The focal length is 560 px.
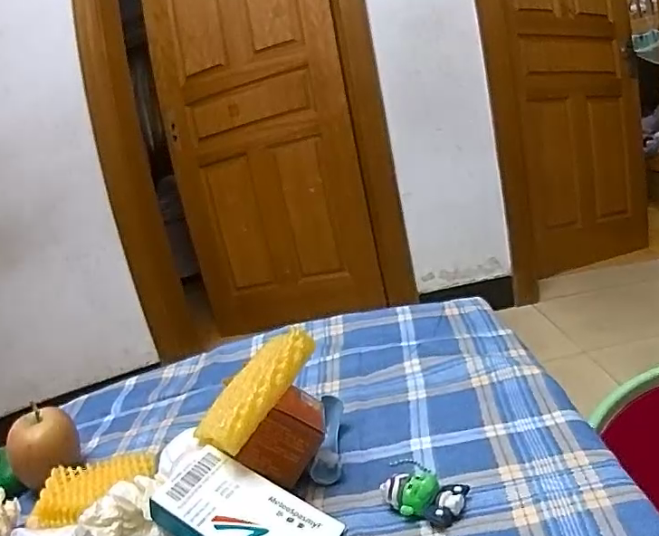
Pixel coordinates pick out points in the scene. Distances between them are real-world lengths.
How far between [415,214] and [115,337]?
1.175m

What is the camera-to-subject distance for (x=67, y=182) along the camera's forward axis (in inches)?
73.13

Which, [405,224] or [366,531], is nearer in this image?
[366,531]

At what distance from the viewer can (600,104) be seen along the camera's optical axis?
2195 mm

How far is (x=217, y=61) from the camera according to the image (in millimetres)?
2135

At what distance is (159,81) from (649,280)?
7.129 ft

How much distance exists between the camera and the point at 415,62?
179.8cm

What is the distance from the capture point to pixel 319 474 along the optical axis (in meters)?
0.313

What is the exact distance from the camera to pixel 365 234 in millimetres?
2149

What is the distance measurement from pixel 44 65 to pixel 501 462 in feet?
6.730

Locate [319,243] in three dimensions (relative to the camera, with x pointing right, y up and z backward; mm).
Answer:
(-39, 99, -2220)

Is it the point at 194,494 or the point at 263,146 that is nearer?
the point at 194,494

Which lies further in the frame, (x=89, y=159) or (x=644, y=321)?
(x=89, y=159)

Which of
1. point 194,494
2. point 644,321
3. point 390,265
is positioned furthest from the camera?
point 390,265

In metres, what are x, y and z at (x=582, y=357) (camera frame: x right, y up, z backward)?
(0.739, -0.244, -1.510)

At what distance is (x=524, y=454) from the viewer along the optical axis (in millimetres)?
291

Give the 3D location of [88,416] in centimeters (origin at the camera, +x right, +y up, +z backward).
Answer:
(-25.6, -13.3, -53.2)

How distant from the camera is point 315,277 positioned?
226.4cm

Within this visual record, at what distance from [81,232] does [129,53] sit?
94.9 centimetres

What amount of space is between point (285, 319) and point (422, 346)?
1.918 metres

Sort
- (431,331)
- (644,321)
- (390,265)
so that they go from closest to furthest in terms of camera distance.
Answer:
1. (431,331)
2. (644,321)
3. (390,265)

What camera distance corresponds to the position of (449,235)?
1.949 m

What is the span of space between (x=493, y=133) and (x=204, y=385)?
1.610m
